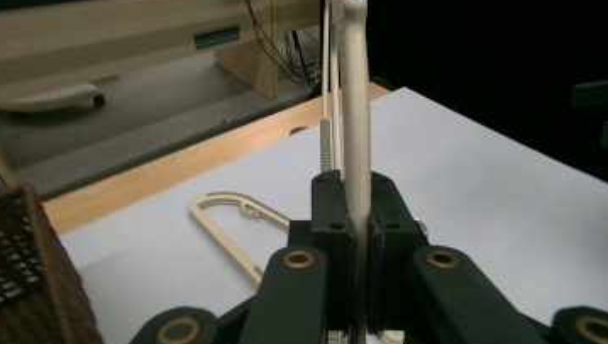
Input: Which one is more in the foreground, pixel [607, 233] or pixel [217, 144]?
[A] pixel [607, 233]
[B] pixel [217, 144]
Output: [A]
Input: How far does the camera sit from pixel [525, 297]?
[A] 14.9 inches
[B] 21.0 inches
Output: [A]
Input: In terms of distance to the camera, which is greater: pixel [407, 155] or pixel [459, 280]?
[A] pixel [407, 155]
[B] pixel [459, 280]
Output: [A]
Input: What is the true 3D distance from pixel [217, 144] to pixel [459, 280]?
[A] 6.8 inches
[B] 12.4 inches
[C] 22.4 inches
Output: [C]
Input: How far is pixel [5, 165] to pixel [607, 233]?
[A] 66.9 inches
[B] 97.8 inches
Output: [A]
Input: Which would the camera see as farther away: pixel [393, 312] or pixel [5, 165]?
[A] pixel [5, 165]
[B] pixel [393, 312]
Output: [A]
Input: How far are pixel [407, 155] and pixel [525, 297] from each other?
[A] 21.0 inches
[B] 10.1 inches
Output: [B]
